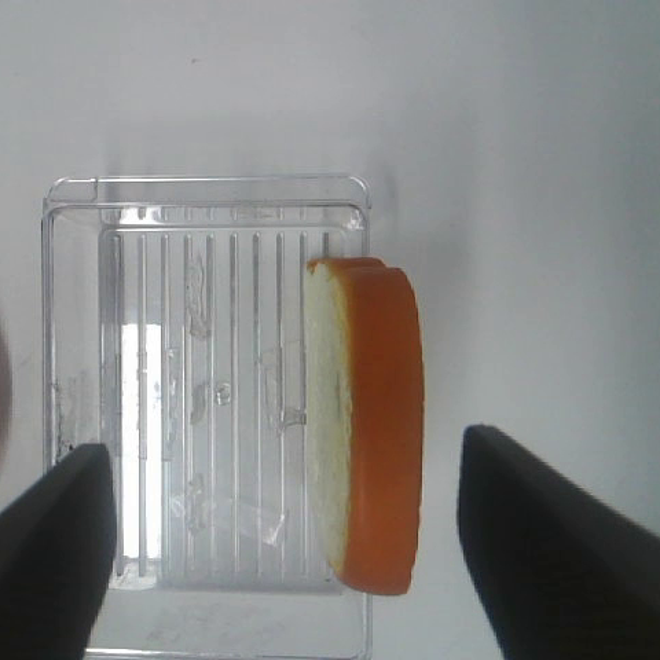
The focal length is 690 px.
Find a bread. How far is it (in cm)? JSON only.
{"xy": [360, 308], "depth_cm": 18.9}
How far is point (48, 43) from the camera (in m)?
0.318
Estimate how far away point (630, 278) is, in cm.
30.3
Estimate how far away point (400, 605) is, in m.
0.317
